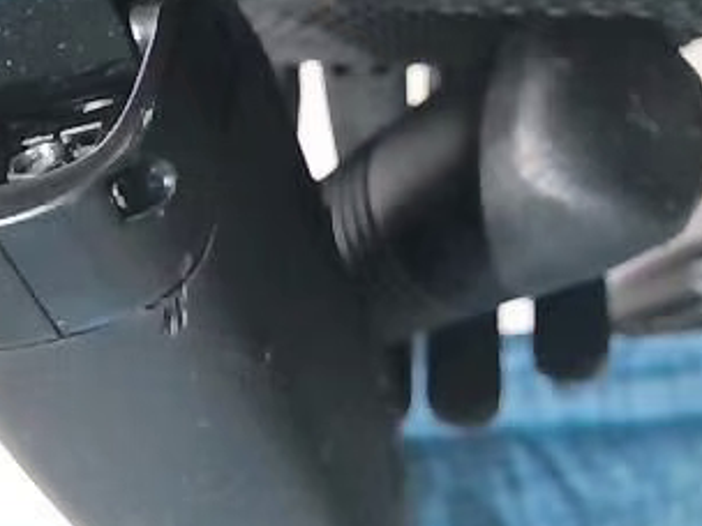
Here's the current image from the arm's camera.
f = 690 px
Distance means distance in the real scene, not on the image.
Euclidean distance pixel (654, 77) to pixel (174, 400) ... 6 cm
distance from pixel (255, 331) to pixel (439, 310) ... 3 cm
nearer of pixel (174, 400) and pixel (439, 310) ... pixel (174, 400)
pixel (654, 77) distance to camera ... 7 cm
